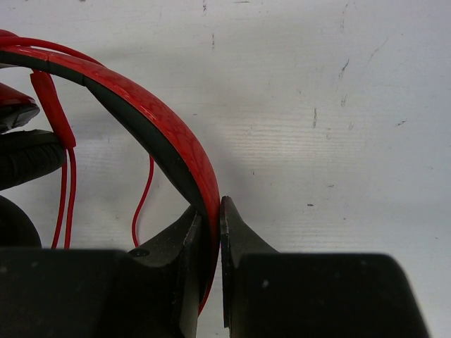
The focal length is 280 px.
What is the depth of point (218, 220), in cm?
12.6
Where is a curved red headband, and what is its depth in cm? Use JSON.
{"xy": [141, 113], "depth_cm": 10.9}
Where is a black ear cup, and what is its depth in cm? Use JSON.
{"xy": [33, 154], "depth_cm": 14.2}
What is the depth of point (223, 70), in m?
0.230
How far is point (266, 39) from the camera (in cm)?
22.4
